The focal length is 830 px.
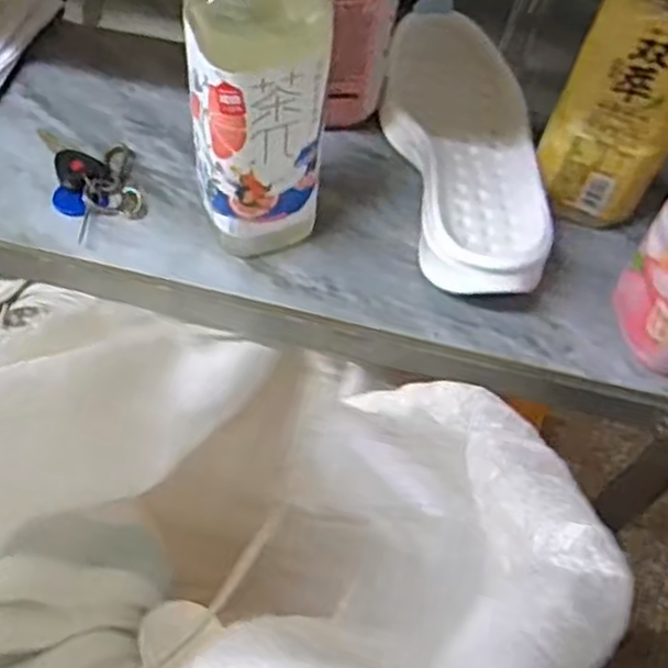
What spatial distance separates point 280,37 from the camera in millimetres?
443

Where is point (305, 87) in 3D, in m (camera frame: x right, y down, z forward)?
(-0.017, -0.134, 0.470)

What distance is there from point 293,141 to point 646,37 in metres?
0.202

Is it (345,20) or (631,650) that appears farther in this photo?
(631,650)

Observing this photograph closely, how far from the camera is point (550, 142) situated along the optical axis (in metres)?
0.583

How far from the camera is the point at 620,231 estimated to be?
623 millimetres

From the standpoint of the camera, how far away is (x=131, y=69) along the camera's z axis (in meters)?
0.709

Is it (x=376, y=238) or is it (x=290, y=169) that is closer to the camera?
(x=290, y=169)

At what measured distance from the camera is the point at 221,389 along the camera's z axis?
0.595 meters

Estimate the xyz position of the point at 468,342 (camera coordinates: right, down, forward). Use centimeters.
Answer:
(8.6, 0.7, 56.2)

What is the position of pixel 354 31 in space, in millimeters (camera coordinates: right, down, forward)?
(11, -199, 575)

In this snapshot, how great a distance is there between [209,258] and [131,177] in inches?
3.55

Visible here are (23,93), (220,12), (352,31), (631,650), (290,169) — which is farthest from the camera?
(631,650)

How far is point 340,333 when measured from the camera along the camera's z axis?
582 millimetres

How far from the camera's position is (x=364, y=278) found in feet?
1.912

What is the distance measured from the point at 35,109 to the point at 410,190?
292 millimetres

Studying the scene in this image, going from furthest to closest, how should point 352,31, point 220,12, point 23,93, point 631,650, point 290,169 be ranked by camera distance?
point 631,650, point 23,93, point 352,31, point 290,169, point 220,12

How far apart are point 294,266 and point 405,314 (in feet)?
0.272

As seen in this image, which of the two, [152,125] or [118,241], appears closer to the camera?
[118,241]

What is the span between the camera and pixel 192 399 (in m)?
0.582

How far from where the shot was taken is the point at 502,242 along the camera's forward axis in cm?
56.4

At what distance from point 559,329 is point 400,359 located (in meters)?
0.106

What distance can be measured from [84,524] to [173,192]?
0.923ft
